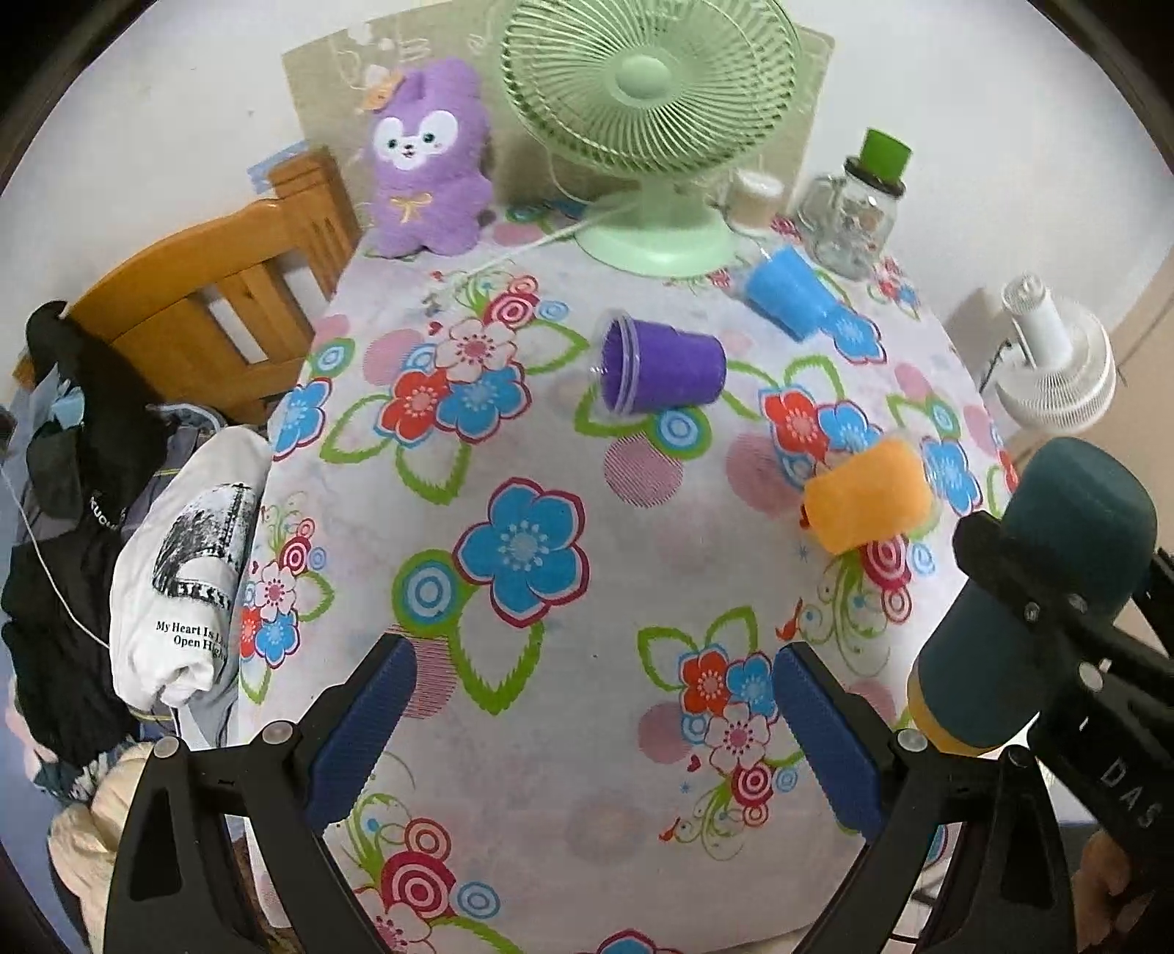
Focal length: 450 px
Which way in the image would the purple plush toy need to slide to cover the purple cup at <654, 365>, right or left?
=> Right.
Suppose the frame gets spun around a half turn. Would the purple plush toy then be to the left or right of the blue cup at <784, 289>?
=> Right.
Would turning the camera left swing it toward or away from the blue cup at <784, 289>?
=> Away from.
